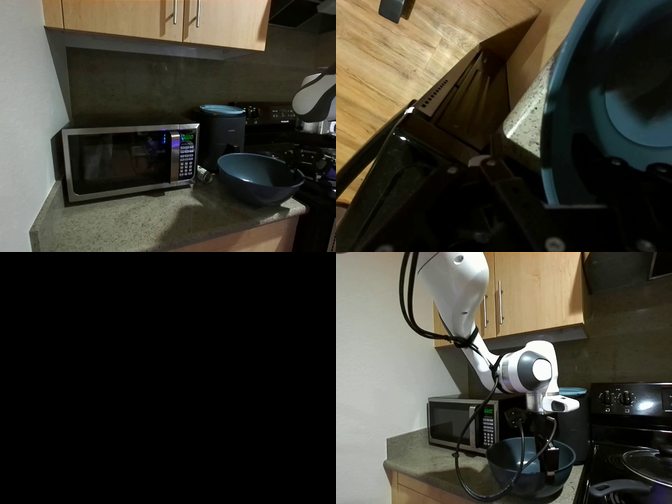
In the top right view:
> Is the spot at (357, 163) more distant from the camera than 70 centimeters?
No
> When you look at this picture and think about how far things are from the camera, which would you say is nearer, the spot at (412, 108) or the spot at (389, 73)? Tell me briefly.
The spot at (412, 108), by the look of it.
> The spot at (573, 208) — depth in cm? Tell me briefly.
Looks like 9.7 centimeters.
